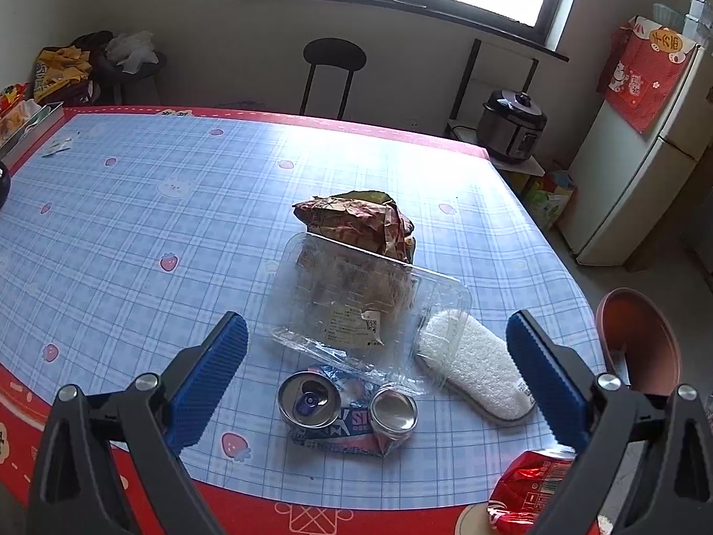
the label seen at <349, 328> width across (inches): 2.1
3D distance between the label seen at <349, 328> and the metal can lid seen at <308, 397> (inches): 3.1
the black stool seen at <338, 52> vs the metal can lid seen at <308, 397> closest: metal can lid
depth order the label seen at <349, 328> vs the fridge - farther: fridge
